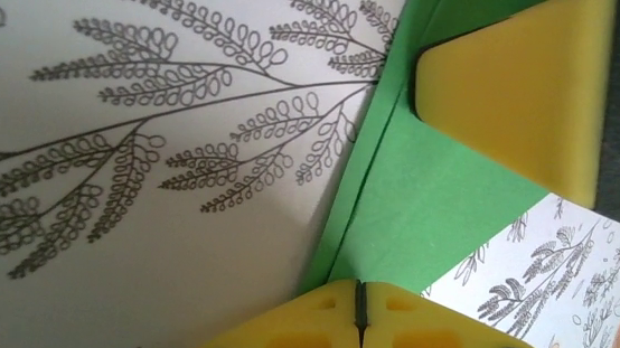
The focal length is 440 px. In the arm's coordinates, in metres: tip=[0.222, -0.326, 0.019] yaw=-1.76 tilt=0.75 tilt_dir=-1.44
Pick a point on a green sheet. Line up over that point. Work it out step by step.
Green sheet: pixel (421, 199)
Spot straight below the gripper: (346, 294)
Error right in the image ≈ 0.021 m
Error up in the image ≈ 0.017 m
Image right, in the arm's axes = (cos(yaw), sin(yaw)) = (cos(-1.76), sin(-1.76)) = (-0.188, -0.982)
Image up, in the arm's axes = (-sin(yaw), cos(yaw)) = (0.982, -0.188)
Move = error right × image right + error up × image up = 0.021 × (-0.188, -0.982) + 0.017 × (0.982, -0.188) = (0.013, -0.024) m
Target = tip + move = (0.222, -0.326) + (0.013, -0.024) = (0.235, -0.350) m
Distance to move = √(0.013² + (-0.024)²) = 0.027 m
Lined up before the move (within 0.02 m)? 0.027 ≥ 0.02, so no
